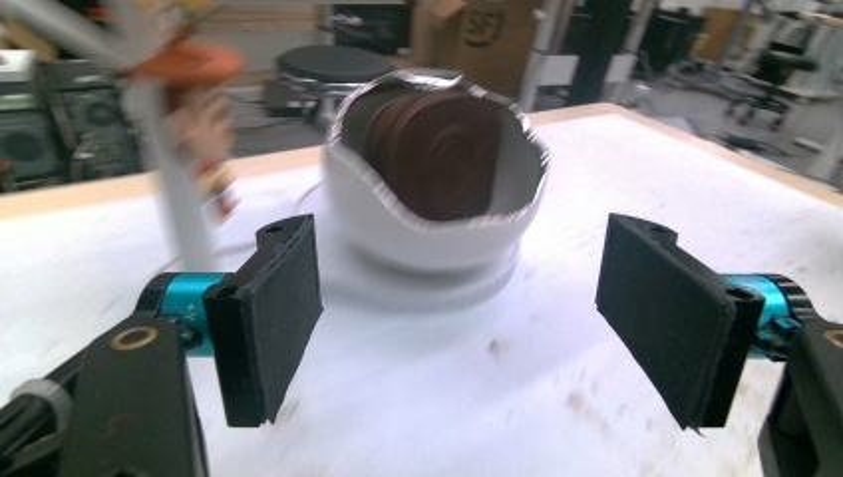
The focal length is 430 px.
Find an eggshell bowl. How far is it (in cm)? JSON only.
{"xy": [414, 243], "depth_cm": 23.2}
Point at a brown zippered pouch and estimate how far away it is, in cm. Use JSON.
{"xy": [434, 130], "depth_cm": 24.9}
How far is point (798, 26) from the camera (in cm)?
319.1
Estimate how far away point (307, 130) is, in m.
2.028
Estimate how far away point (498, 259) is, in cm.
30.1
